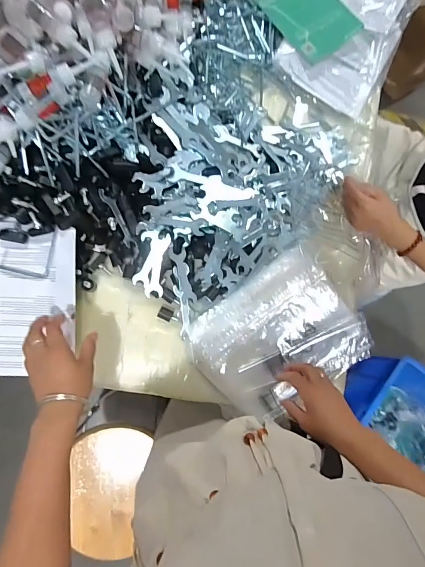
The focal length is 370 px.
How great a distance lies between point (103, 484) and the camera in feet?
2.717

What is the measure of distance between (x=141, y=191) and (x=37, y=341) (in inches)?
10.21

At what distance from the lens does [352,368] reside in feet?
3.621

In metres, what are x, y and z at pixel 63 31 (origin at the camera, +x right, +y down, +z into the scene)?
(-0.191, -0.323, 0.480)

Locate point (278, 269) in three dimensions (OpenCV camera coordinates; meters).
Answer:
(0.110, -0.023, 0.608)

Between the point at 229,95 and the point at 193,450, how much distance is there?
577 millimetres

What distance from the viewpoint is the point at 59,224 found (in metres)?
0.561

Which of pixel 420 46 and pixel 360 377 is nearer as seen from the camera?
pixel 360 377

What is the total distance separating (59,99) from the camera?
48.2 cm

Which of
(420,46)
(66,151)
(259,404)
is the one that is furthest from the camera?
(420,46)

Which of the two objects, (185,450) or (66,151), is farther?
(66,151)

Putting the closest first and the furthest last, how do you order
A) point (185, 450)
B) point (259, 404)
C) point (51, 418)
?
point (51, 418) → point (185, 450) → point (259, 404)

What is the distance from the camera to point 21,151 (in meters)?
0.519

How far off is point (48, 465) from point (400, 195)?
0.816 metres

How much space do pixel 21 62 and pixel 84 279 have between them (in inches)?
11.87

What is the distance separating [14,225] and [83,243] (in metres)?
0.108

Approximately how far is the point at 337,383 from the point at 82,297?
1.525 feet

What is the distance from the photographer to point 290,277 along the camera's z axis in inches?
23.56

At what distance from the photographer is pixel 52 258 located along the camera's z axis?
577 mm

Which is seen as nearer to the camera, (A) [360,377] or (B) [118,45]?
(B) [118,45]

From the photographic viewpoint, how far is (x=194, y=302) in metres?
0.607

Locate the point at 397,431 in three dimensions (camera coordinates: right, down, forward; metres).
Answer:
(0.685, 0.550, 1.347)

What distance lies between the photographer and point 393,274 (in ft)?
2.771
